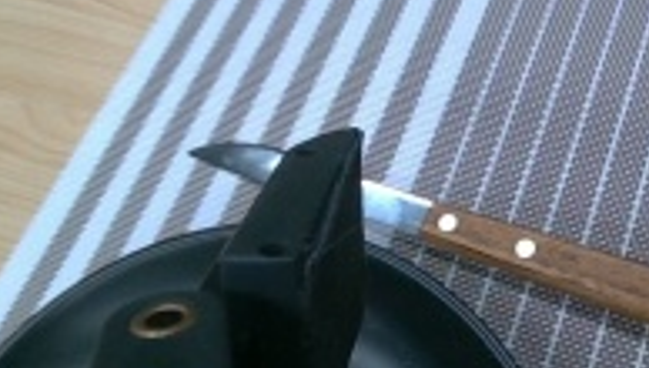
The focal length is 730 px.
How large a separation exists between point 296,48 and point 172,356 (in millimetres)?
249

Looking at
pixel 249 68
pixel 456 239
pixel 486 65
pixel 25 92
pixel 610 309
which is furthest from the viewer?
pixel 25 92

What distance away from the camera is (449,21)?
0.280 m

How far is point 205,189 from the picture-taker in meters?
0.292

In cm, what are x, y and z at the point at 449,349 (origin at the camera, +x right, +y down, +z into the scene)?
(3.6, 4.7, 20.6)

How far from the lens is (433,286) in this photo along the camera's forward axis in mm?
209

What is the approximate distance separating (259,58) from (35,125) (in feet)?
0.348

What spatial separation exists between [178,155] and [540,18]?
0.152 metres

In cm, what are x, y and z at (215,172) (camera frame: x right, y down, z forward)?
(-4.0, -0.5, 29.3)

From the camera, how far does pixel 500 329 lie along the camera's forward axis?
222mm

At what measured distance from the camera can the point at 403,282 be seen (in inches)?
8.46

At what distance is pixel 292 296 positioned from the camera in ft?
0.239

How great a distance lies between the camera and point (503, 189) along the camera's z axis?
0.242 m

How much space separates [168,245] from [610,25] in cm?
17.2

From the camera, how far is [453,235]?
0.230 metres

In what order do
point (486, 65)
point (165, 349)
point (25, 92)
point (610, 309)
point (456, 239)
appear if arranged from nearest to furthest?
1. point (165, 349)
2. point (610, 309)
3. point (456, 239)
4. point (486, 65)
5. point (25, 92)

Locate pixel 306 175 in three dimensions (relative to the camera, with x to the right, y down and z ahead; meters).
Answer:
(-0.002, -0.001, 0.090)

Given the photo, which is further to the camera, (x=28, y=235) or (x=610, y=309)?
(x=28, y=235)

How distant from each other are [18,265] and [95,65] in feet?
0.305

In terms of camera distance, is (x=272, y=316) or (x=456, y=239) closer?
(x=272, y=316)

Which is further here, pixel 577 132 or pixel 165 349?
pixel 577 132

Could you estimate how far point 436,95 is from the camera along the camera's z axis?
0.878 ft

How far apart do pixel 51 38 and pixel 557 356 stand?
0.276 metres
